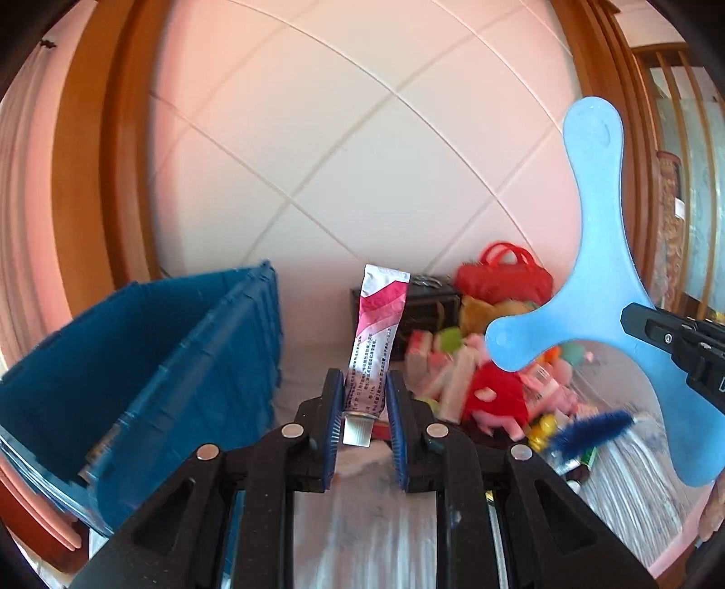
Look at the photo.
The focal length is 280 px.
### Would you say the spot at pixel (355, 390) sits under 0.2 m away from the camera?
Yes

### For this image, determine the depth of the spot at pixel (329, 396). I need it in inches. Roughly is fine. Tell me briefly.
The depth of the spot at pixel (329, 396) is 4 in.

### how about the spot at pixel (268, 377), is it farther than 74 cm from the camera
No

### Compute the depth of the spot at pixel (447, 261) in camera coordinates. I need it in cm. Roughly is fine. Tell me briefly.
The spot at pixel (447, 261) lies at roughly 78 cm from the camera.

